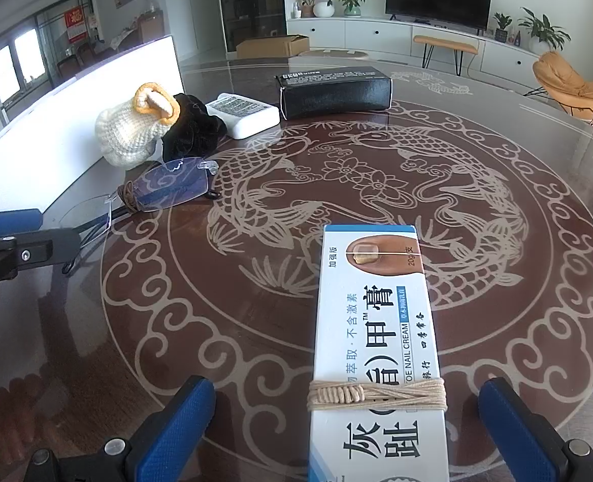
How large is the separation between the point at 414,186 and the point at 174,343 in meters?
0.166

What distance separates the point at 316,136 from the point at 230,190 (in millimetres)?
90

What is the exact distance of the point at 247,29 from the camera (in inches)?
112.31

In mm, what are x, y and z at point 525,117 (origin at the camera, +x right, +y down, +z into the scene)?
(268, -167, 287)

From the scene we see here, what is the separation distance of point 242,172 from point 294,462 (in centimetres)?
18.6

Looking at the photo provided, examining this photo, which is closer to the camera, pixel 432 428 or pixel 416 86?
pixel 432 428

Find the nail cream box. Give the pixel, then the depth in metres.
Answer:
[382,463], 0.064 metres

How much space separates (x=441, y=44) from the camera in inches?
73.85

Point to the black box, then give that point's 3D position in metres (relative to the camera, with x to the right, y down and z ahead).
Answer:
(334, 91), at (0.030, -0.138, 0.262)

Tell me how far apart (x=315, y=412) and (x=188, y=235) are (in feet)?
0.441

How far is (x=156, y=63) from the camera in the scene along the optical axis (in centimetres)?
32.4

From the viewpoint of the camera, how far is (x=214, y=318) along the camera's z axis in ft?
0.452

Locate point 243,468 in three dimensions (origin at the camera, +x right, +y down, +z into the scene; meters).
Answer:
(-0.022, 0.080, 0.090)

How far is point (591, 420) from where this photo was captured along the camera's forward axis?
0.234ft

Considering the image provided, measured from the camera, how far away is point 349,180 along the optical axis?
0.656 ft

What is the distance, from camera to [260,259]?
0.160m

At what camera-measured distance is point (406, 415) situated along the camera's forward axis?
0.241ft

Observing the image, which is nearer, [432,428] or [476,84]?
[432,428]

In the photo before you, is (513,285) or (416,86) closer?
(513,285)

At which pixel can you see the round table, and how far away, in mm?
[568, 398], 82 mm
